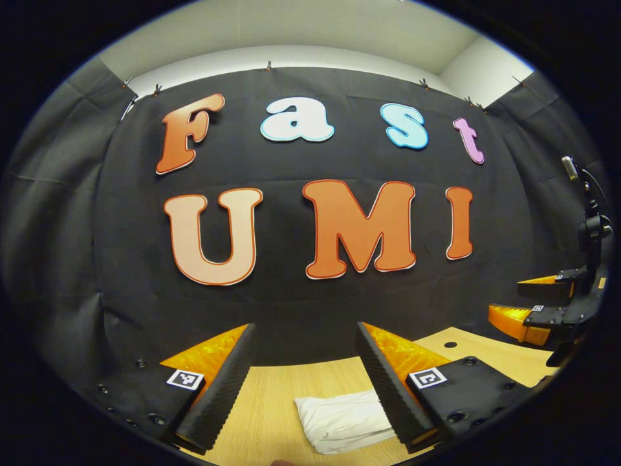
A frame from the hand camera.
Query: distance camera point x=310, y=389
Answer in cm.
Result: 42.6 cm
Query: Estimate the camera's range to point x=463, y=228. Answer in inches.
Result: 23.1 in
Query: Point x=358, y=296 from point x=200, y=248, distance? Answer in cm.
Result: 52.1 cm
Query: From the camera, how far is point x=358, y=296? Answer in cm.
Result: 60.6 cm
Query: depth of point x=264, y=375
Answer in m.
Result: 0.501 m
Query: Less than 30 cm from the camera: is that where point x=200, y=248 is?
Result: nope
